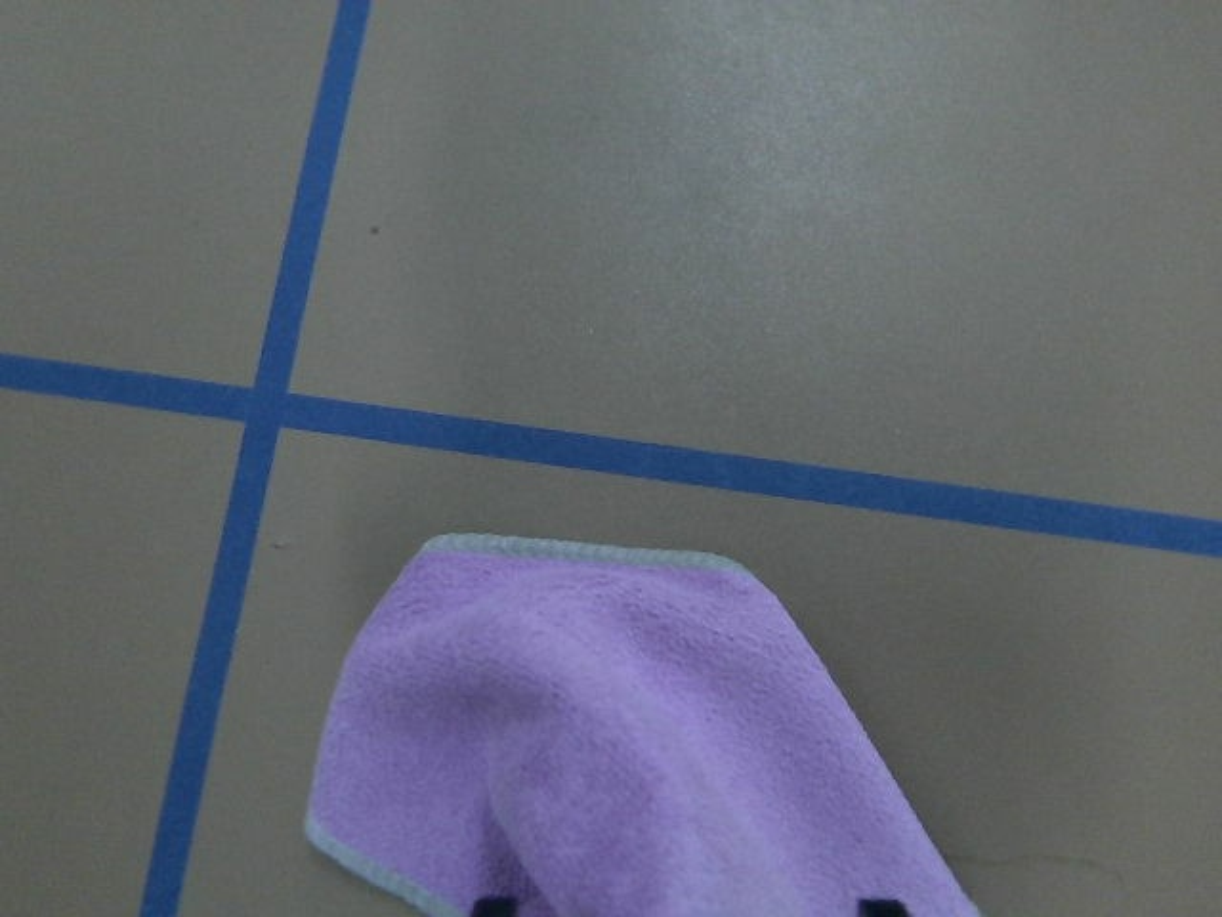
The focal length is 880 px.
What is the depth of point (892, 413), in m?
0.249
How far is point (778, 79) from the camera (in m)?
0.265
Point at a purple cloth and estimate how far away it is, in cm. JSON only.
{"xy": [592, 730], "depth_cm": 17.6}
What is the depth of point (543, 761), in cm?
18.2
